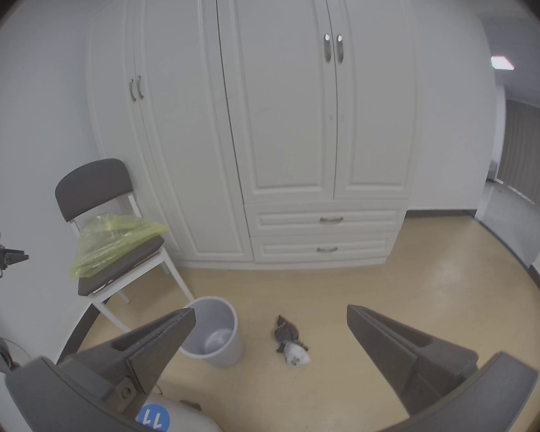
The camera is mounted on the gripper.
Not the pixel distance, the real one: how far is point (232, 221) from point (402, 139) (mm)?
Answer:
846 mm
depth from camera for point (204, 299)
Give it in mm.
Answer:
545 mm
Point (402, 139) closer than point (377, 206)? Answer yes or no.
Answer:
Yes
Tell me the distance from the camera to point (311, 172). Give it in mm.
Answer:
659 mm
Tell which is farther away: point (256, 155) or point (232, 221).
Answer:
Point (232, 221)
Estimate how far from the lens point (384, 292) is. Give it in mm.
Answer:
724 mm
